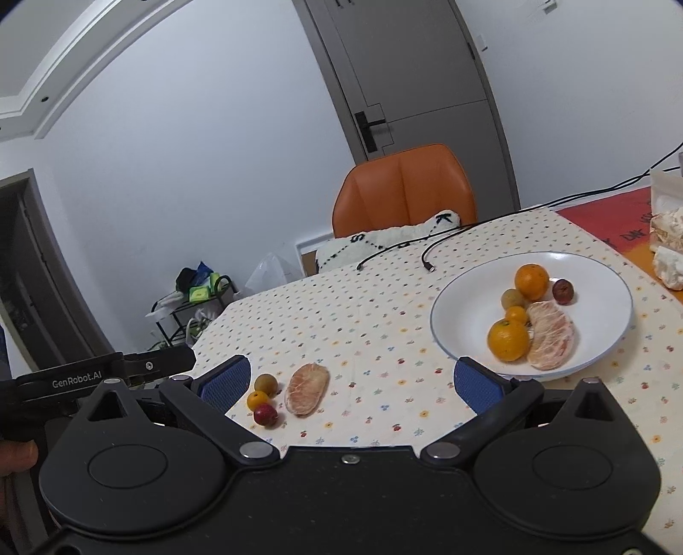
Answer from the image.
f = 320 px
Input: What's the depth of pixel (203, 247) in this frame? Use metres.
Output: 1.94 metres
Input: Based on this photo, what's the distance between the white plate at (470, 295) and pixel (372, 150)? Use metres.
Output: 1.50 metres
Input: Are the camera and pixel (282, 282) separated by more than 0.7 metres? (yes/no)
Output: yes
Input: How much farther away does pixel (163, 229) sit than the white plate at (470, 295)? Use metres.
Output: 1.56 metres
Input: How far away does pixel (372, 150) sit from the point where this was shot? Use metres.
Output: 1.65 metres
